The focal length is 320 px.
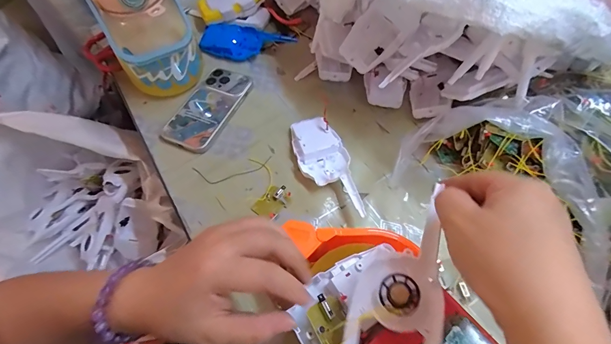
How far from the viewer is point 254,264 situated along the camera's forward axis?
20.8cm

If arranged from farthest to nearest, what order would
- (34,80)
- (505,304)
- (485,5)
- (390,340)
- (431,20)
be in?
(34,80) > (431,20) > (485,5) > (390,340) > (505,304)

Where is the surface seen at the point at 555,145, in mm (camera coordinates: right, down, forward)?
(232, -25, 293)

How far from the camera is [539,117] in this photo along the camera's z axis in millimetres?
293

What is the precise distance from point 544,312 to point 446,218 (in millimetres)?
67

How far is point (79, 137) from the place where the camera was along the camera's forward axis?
49.2 centimetres

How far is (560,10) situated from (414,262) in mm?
248

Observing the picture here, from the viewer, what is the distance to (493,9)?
0.27m

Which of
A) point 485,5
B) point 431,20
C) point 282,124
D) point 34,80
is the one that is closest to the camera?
point 485,5

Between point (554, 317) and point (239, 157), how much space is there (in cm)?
36.1

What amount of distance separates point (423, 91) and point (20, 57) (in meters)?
0.81

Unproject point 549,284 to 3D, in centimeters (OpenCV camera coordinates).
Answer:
(10.9, 5.1, 14.2)

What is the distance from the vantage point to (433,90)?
0.46 meters

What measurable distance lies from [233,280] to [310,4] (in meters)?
0.52

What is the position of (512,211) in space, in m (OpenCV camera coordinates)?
(0.109, 0.021, 0.165)

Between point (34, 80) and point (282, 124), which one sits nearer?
point (282, 124)

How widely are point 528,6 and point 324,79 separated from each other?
27.0 cm

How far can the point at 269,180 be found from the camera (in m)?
0.41

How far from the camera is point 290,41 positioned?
0.52 m

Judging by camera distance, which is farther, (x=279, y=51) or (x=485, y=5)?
(x=279, y=51)

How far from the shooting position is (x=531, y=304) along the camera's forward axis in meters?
0.14

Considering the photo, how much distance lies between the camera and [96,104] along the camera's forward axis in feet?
2.59

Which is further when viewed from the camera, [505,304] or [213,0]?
[213,0]
